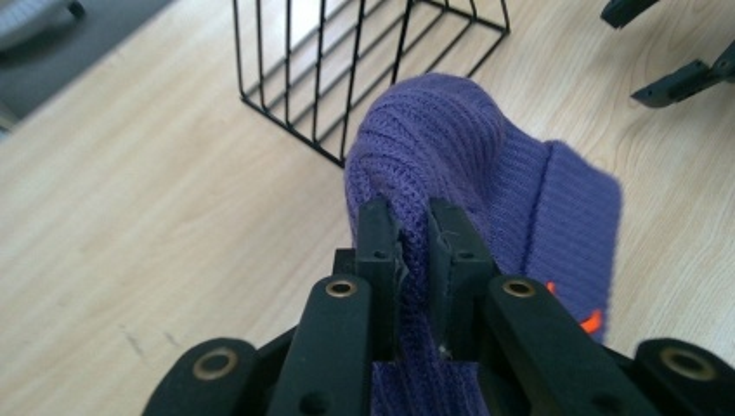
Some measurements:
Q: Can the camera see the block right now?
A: No
Q: Give the pixel coordinates of the knit.
A: x=415, y=227
